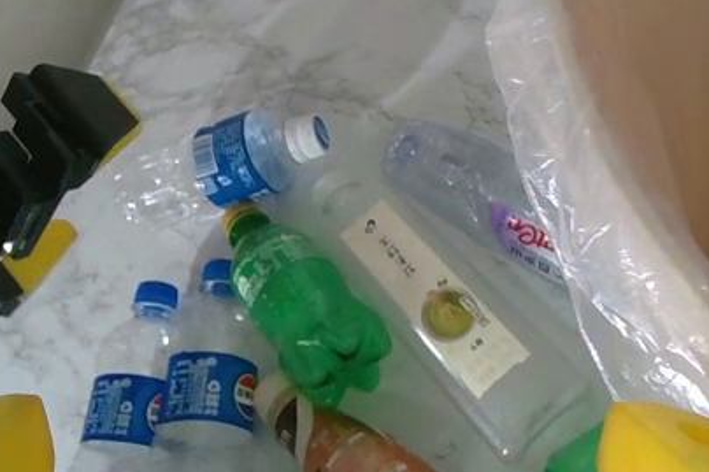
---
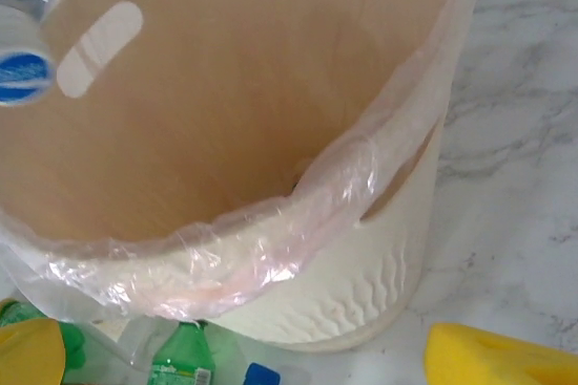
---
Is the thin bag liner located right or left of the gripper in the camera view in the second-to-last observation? Right
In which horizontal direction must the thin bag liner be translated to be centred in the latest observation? Right
